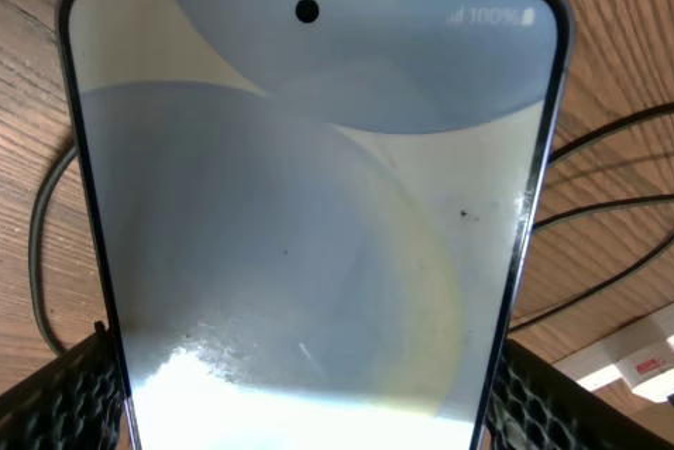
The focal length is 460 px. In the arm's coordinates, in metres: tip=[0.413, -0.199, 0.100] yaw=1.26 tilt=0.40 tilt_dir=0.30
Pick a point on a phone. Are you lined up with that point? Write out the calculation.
Phone: pixel (315, 109)
Spot straight below the gripper: (306, 359)
Gap right in the image ≈ 0.004 m
Gap up in the image ≈ 0.053 m
Image right, in the arm's axes = (cos(yaw), sin(yaw)) = (cos(1.26), sin(1.26)) = (0.306, 0.952)
Image up, in the arm's axes = (-sin(yaw), cos(yaw)) = (-0.952, 0.306)
Move = gap right × image right + gap up × image up = 0.004 × (0.306, 0.952) + 0.053 × (-0.952, 0.306) = (-0.049, 0.020) m
Target = tip + move = (0.413, -0.199) + (-0.049, 0.020) = (0.364, -0.179) m
Length of the move = √((-0.049)² + 0.020²) = 0.053 m
Lined up (within 0.02 m)? 0.053 ≥ 0.02, so no
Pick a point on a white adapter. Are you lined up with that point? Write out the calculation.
White adapter: pixel (635, 356)
Spot straight below the gripper: (306, 359)
Gap right in the image ≈ 0.319 m
Gap up in the image ≈ -0.293 m
Image right, in the arm's axes = (cos(yaw), sin(yaw)) = (cos(1.26), sin(1.26)) = (0.306, 0.952)
Image up, in the arm's axes = (-sin(yaw), cos(yaw)) = (-0.952, 0.306)
Move = gap right × image right + gap up × image up = 0.319 × (0.306, 0.952) + (-0.293) × (-0.952, 0.306) = (0.377, 0.214) m
Target = tip + move = (0.413, -0.199) + (0.377, 0.214) = (0.790, 0.015) m
Length of the move = √(0.377² + 0.214²) = 0.434 m
Lined up (within 0.02 m)? 0.434 ≥ 0.02, so no
